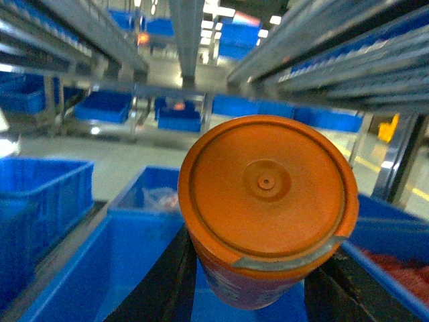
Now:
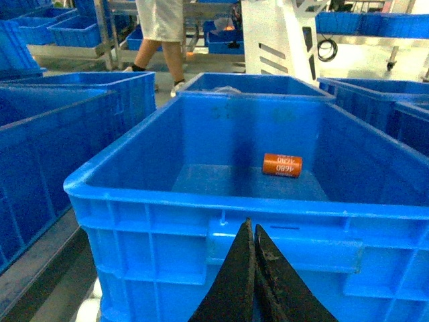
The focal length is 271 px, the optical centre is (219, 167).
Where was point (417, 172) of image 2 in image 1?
out of view
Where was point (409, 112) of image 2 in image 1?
hidden
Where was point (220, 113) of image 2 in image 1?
[154, 234]
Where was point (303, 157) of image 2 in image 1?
hidden
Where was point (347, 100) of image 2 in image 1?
hidden
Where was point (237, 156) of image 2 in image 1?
hidden
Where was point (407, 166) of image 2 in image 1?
out of view
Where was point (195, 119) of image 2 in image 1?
[126, 239]
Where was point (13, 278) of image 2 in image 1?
out of view
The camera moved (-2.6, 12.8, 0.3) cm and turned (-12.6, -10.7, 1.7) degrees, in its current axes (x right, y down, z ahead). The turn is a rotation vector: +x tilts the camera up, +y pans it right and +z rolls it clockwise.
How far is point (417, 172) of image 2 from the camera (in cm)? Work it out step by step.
Match in image 1: out of view, so can't triangulate
Depth by eye ≈ 26.7 cm
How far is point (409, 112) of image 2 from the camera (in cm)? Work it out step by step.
Match in image 1: hidden, so can't triangulate
Depth by eye ≈ 52.8 cm
